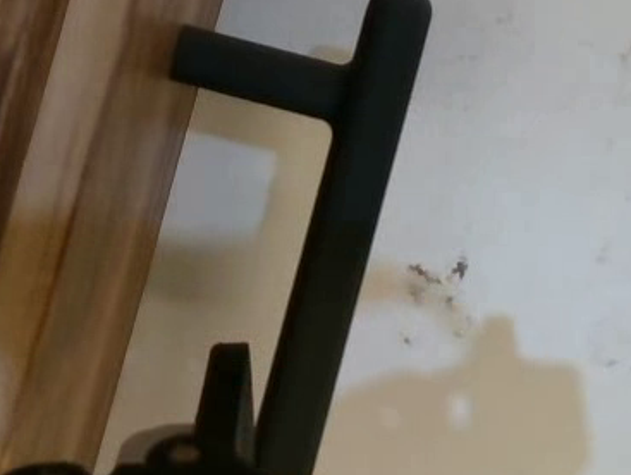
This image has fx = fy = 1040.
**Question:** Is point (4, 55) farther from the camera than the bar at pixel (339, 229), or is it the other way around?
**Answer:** Farther: the bar at pixel (339, 229)

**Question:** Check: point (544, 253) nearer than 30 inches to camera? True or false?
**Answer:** True

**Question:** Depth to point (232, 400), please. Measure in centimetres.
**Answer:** That's 15.7 centimetres.

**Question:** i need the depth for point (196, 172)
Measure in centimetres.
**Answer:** The camera is 30.3 centimetres from point (196, 172).

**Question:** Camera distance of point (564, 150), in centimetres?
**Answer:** The depth is 30.3 centimetres.

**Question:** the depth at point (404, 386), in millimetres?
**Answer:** Point (404, 386) sits about 301 millimetres away.

